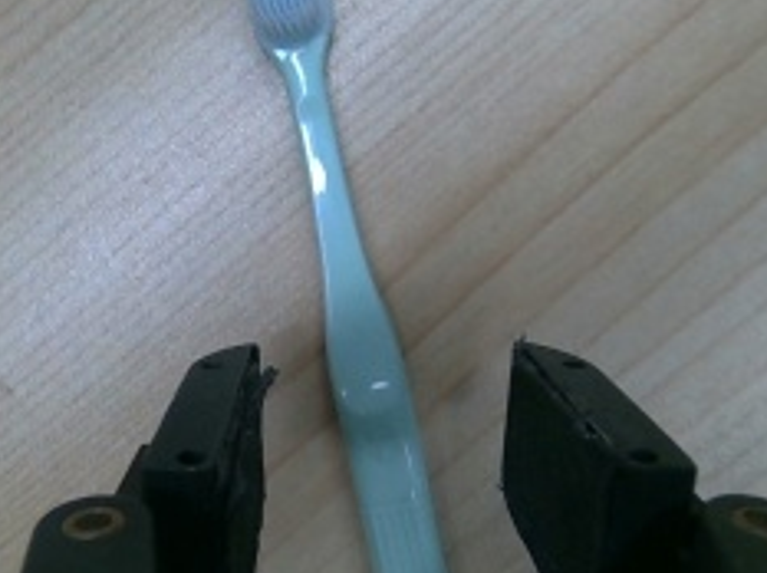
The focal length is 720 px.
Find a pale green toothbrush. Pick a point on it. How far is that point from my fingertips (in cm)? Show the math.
Where the fingertips would meet: pixel (374, 410), depth ~ 11.4 cm
Pale green toothbrush: pixel (363, 347), depth ~ 12.1 cm
Forward = object depth - fingertip depth = 12.1 - 11.4 = 0.7 cm
Right of the fingertips ~ -0.1 cm
Down from the fingertips ~ -1.0 cm
Total distance = sqrt(forward**2 + right**2 + down**2) = sqrt(0.7**2 + (-0.1)**2 + (-1.0)**2) = 1.2 cm
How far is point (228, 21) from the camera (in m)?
0.115
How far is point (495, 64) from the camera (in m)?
0.114
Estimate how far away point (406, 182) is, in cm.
11.9
